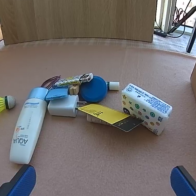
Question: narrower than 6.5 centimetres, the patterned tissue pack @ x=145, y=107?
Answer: Yes

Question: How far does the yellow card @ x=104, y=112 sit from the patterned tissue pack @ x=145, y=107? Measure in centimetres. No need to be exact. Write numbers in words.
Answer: Six centimetres

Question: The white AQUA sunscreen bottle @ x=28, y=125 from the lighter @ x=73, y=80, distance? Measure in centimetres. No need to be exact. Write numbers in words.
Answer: Eleven centimetres

